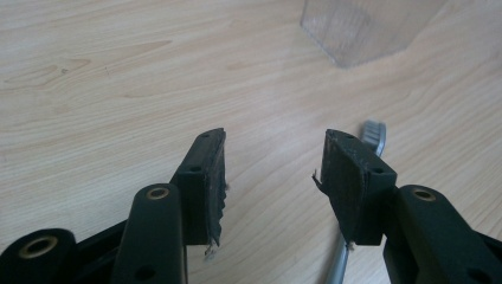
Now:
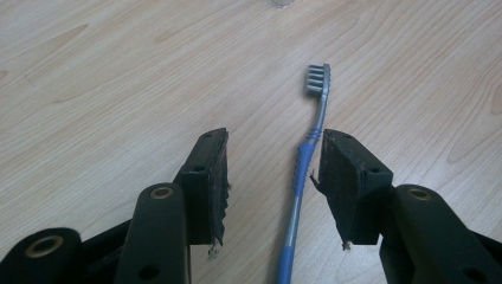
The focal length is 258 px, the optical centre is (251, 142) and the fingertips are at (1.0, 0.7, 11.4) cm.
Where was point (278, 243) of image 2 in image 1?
out of view
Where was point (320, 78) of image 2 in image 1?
[376, 134]
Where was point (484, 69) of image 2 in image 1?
out of view
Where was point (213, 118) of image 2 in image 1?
[271, 146]
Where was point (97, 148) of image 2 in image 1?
[154, 146]
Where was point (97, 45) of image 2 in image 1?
[175, 59]
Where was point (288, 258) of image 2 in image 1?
out of view
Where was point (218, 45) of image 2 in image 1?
[283, 85]
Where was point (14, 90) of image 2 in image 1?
[91, 77]
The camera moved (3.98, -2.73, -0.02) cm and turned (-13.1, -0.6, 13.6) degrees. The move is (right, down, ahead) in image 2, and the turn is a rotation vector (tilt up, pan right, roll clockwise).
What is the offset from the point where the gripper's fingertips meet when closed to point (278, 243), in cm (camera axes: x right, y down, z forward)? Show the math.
In image 1: out of view, so can't triangulate
Depth by eye ~ 16.4 cm
Right of the camera = (x - centre x) * depth / focal length = (278 - 251) * 16.4 / 258 = 1.7 cm
Down from the camera = (y - centre y) * depth / focal length = (243 - 142) * 16.4 / 258 = 6.4 cm
From the fingertips = (right, down, depth) - fingertips = (1.7, 6.4, 16.4) - (1.0, 0.7, 11.4) = (0.7, 5.7, 5.0) cm
Would closing now pinch that exact spot? no
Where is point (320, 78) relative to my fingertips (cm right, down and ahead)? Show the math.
In image 1: (376, 134)
Lens distortion: small
With the camera's turn undone = (376, 134) rotated by (13.1, 0.6, -13.6) degrees = (373, 42)
Shift in x = 373 - 320 = 53 px
Pixels from centre = 373 - 251 = 122 px
Depth = (focal length * move right - pixels from centre * move ahead) / shift = (258 * 3.98 - 122 * (-0.02)) / 53 = (1026.84 - (-2.44)) / 53 = 1029.28 / 53 = 19.4 cm
Right of the camera = (x - centre x) * depth / focal length = (320 - 251) * 19.4 / 258 = 5.2 cm
Down from the camera = (y - centre y) * depth / focal length = (78 - 142) * 19.4 / 258 = -4.8 cm
From the fingertips = (right, down, depth) - fingertips = (5.2, -4.8, 19.4) - (1.0, 0.7, 11.4) = (4.2, -5.5, 8.0) cm
Would closing now pinch that exact spot? no
